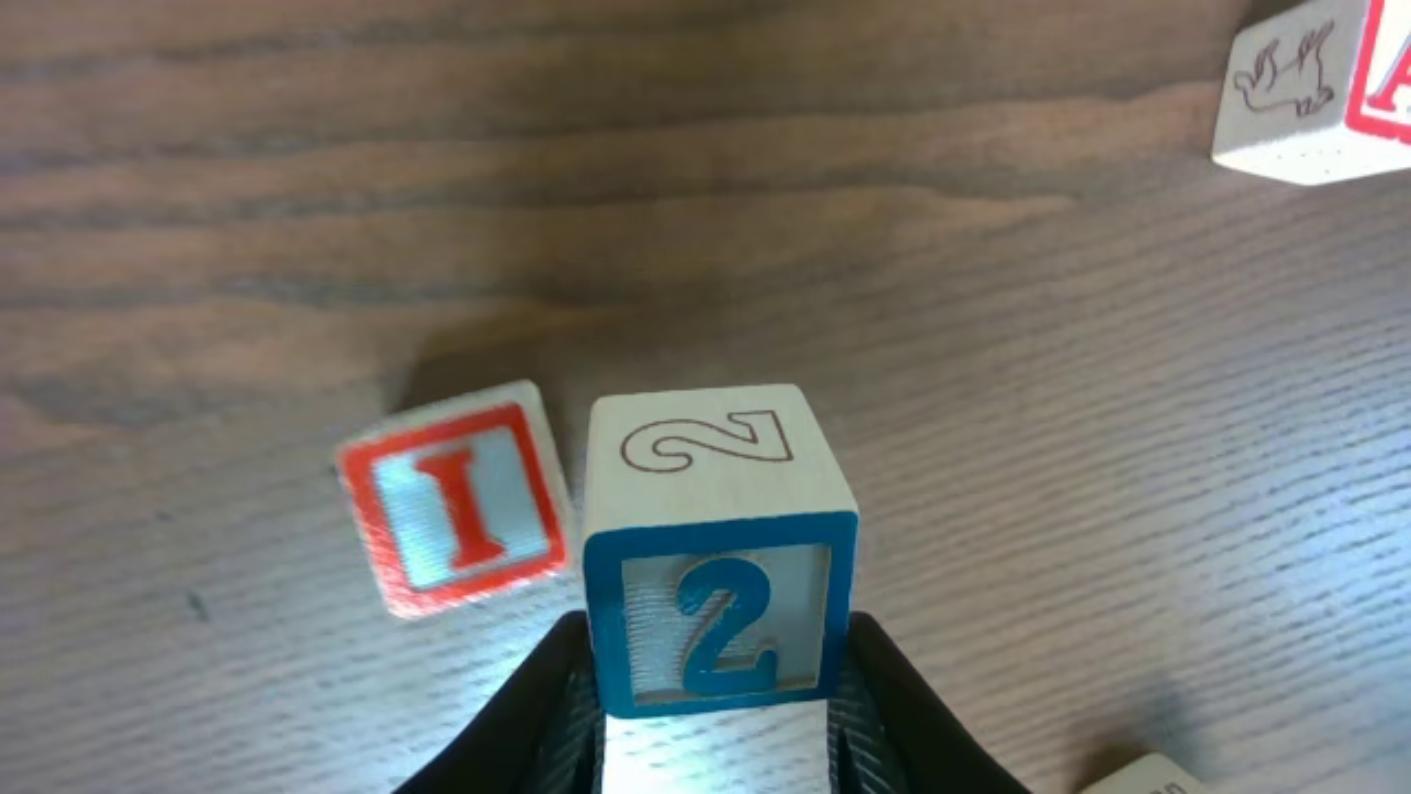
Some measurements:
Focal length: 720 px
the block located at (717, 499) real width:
0.029 meters
